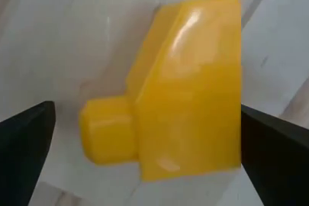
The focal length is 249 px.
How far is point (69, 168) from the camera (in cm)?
11.8
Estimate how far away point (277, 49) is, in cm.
11.7
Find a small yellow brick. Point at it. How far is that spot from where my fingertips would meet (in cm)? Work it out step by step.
Where the fingertips would meet: at (142, 111), depth ≈ 10.9 cm
Small yellow brick: at (180, 92), depth ≈ 8.8 cm
Ahead = object depth - fingertip depth = 8.8 - 10.9 = -2.1 cm
Right of the fingertips ≈ 1.1 cm
Down from the fingertips ≈ -1.0 cm
Total distance = √(ahead² + right² + down²) = √((-2.1)² + 1.1² + (-1.0)²) = 2.6 cm
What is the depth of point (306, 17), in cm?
11.5
